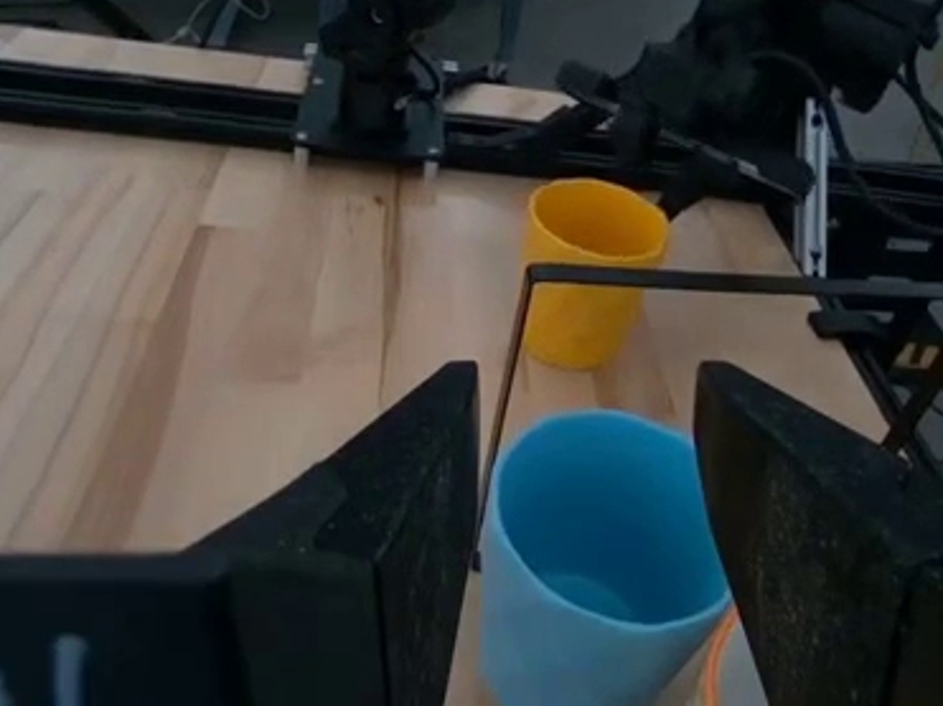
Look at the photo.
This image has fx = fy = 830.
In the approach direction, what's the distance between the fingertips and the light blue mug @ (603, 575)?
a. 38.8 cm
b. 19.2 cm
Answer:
b.
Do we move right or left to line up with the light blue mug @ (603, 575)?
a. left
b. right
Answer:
b.
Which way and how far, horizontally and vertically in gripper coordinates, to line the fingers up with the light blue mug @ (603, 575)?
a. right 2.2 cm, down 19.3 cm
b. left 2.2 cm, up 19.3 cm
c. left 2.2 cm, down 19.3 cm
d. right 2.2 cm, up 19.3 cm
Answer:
a.
